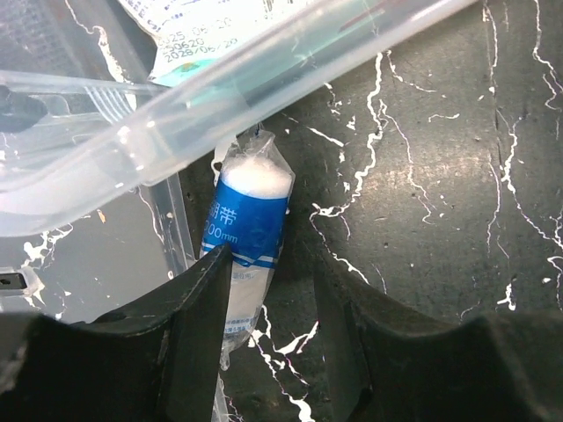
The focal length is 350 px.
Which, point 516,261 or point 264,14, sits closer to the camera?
point 264,14

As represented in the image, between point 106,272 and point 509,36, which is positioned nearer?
point 509,36

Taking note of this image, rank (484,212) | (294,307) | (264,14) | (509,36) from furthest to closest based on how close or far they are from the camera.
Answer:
(294,307), (484,212), (509,36), (264,14)

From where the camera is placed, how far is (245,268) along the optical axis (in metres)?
0.151

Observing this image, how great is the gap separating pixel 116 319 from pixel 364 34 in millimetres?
138

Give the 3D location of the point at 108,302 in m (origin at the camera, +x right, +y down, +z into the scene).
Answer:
(-0.097, 0.052, 0.199)

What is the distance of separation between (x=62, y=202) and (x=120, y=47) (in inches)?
3.40

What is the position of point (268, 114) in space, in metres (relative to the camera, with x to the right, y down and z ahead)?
(-0.003, -0.046, 0.159)

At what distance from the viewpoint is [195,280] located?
104 millimetres

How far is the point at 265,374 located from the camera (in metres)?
0.207

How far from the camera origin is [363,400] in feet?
0.228

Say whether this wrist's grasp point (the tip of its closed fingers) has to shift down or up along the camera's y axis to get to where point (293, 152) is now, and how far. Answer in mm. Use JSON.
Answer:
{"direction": "up", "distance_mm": 48}

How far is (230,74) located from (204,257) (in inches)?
2.85

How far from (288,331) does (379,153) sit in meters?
0.109

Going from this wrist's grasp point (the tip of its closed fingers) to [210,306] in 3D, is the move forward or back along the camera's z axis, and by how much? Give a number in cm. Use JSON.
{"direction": "back", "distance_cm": 4.0}

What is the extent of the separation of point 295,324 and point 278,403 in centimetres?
6.0

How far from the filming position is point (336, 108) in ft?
0.512

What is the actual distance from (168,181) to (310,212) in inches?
2.86

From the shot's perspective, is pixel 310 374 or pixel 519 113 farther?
pixel 310 374

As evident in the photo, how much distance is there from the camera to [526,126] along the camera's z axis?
152 mm

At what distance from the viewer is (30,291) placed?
0.201 meters

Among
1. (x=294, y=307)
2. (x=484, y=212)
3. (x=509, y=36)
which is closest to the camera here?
(x=509, y=36)

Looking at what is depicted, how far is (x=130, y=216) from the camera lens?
0.181 metres

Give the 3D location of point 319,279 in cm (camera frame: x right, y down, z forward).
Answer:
(1.7, 2.6, 13.6)

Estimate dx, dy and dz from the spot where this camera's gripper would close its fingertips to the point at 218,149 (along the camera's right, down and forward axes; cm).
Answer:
(-2.5, -5.0, 1.6)

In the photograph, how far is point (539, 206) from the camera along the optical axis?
16.2cm

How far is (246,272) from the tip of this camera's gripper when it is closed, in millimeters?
13
